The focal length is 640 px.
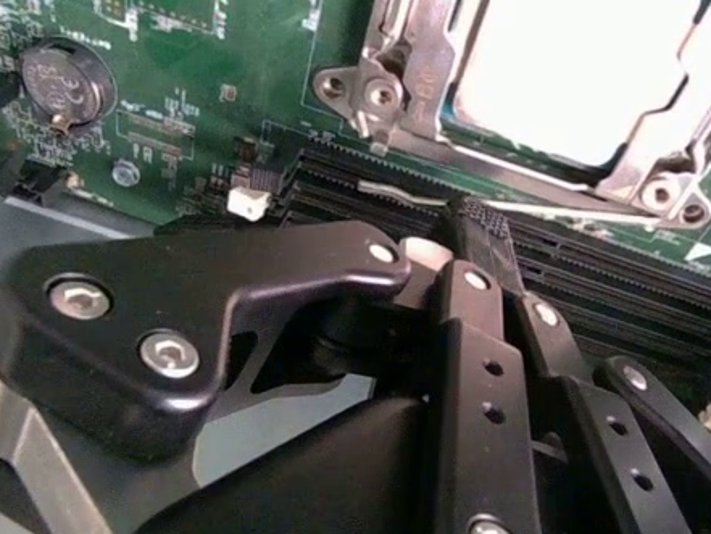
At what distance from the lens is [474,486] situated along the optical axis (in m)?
0.069

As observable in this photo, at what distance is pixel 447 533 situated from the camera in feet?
0.207

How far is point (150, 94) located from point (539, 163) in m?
0.101

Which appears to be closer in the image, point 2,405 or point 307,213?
point 2,405

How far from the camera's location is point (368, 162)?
0.165 metres

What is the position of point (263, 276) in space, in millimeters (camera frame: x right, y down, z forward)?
(-13, 1, 95)

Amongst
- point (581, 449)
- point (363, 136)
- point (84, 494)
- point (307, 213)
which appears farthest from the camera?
point (307, 213)

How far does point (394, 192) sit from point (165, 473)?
109 millimetres

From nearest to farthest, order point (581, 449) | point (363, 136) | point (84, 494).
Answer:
1. point (84, 494)
2. point (581, 449)
3. point (363, 136)

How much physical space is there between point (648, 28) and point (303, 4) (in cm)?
7.4

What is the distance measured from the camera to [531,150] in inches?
5.89

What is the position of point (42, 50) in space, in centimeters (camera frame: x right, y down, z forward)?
(-7.6, -5.3, 16.2)

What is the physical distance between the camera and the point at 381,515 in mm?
70

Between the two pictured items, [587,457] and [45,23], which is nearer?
[587,457]

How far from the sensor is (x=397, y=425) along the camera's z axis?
8.5 centimetres

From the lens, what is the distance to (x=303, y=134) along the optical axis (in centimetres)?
16.6

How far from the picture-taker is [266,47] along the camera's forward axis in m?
0.154

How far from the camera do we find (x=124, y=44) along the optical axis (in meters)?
0.162

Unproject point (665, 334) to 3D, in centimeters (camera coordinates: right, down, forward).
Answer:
(8.8, 1.9, 17.4)

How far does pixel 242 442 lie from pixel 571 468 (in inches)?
3.55

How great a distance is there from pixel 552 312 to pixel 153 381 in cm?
8.4

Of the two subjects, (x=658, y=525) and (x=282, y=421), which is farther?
(x=282, y=421)
